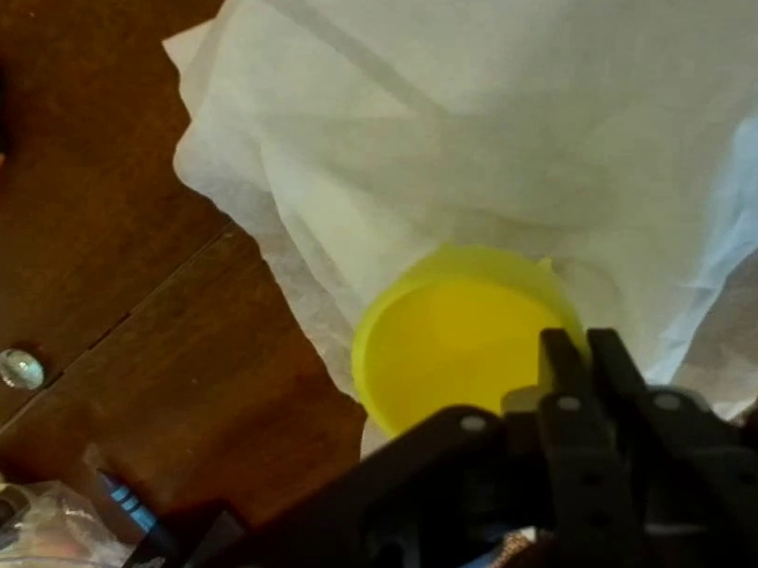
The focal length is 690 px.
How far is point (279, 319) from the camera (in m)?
0.258
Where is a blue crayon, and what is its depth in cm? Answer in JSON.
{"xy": [124, 497], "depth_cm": 34.0}
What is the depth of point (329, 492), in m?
0.102
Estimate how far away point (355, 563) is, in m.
0.090
